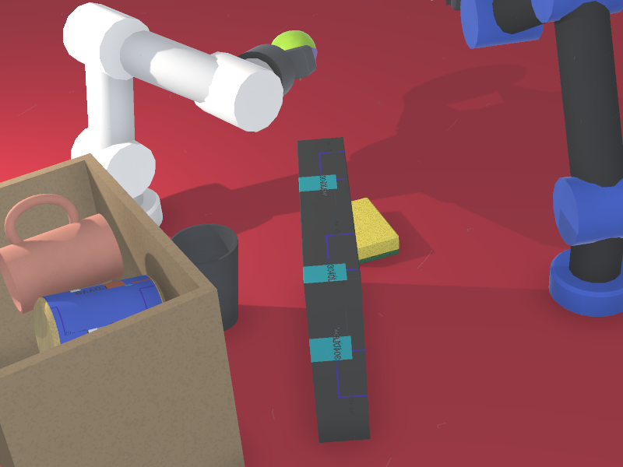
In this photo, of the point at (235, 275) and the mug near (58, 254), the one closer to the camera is the mug near (58, 254).
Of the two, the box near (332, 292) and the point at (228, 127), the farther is the point at (228, 127).
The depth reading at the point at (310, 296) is 35.2 inches.
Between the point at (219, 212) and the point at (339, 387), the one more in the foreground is the point at (339, 387).
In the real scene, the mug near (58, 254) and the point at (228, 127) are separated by 26.6 inches, point to point.
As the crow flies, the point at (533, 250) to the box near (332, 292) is 17.1 inches.
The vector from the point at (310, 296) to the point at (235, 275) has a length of 9.7 inches.
